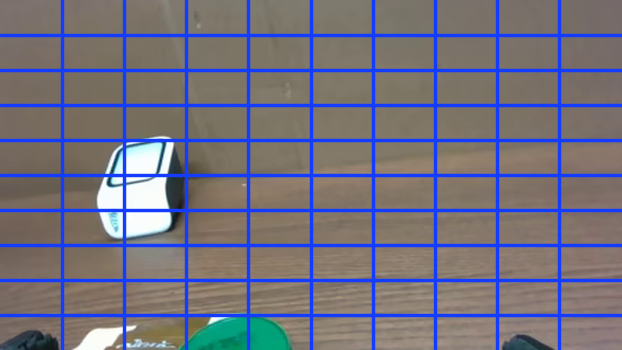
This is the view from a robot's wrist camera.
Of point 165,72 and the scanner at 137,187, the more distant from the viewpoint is point 165,72.
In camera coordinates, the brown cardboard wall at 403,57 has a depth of 58.1 centimetres.
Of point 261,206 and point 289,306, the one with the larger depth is point 261,206.
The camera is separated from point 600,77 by 55.4 centimetres.
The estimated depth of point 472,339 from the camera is 32.3 centimetres.
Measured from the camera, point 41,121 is 71.4 centimetres away.
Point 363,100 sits 61.3 centimetres from the camera.
